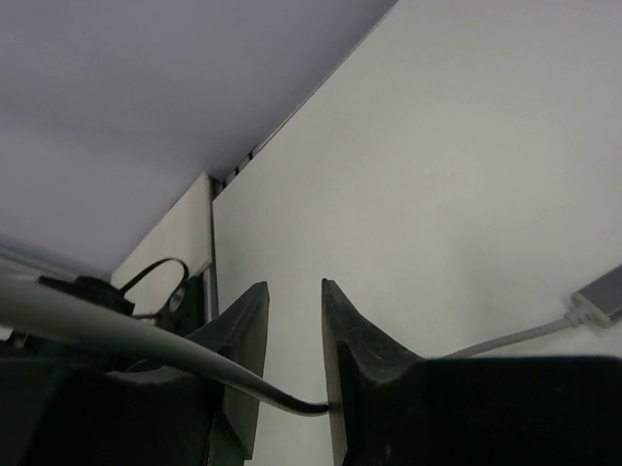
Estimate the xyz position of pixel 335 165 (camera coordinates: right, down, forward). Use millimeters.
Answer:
(21, -60, 355)

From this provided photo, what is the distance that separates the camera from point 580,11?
9.40 inches

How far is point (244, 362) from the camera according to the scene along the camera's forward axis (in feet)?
0.31

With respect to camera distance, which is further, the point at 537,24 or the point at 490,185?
the point at 537,24

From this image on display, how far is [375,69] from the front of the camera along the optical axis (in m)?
0.38

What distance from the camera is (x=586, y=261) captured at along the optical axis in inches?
6.99

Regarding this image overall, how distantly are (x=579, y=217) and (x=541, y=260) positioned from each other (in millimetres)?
26

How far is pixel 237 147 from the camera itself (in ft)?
1.82

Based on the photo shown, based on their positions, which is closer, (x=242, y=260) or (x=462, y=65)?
(x=462, y=65)

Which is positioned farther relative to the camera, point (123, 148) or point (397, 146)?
point (123, 148)

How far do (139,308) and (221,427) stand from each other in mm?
500

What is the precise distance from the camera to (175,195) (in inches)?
23.35

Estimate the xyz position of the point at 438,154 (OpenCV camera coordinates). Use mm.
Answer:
(87, -54, 271)

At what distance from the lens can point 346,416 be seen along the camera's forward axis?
0.205 ft

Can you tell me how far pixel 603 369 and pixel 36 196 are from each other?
667 mm

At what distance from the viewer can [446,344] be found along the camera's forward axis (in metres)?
0.21

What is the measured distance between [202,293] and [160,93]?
253mm
